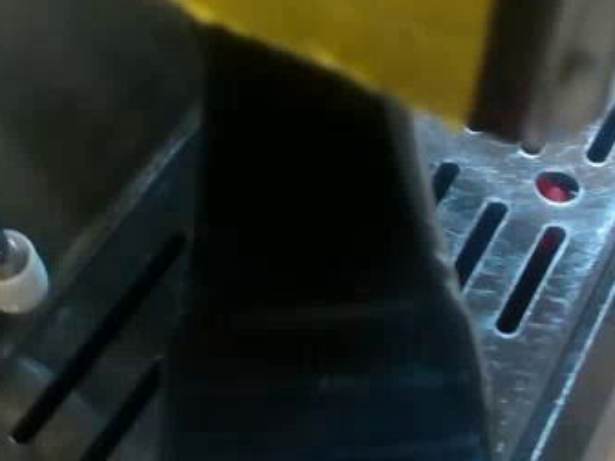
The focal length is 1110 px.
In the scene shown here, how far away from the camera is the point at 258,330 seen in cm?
9.2

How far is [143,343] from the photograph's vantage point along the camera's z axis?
0.253 metres

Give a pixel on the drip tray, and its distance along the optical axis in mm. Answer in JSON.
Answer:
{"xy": [614, 361], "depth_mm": 265}

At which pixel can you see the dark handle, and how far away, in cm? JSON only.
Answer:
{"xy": [323, 306], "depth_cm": 9.2}

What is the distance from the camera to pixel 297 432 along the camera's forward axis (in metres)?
0.088

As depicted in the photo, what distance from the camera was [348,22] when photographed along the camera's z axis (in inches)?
2.40

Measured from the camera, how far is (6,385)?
0.808 ft

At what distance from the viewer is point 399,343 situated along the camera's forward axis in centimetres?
9.0

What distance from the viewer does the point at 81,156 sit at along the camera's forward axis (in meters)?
0.256

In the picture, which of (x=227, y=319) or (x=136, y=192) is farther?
(x=136, y=192)

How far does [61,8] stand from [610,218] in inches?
5.74

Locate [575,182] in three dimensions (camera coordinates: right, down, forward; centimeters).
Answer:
(7.0, -1.2, 29.4)

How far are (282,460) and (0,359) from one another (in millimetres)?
177

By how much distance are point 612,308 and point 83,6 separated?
0.143 metres

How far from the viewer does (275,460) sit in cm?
8.7

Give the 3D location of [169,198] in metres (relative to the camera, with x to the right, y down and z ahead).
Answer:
(-0.035, -0.008, 0.281)

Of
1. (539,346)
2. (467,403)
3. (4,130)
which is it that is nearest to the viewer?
(467,403)

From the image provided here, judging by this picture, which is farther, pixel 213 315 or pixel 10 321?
pixel 10 321

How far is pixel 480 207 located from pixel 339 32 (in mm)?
229
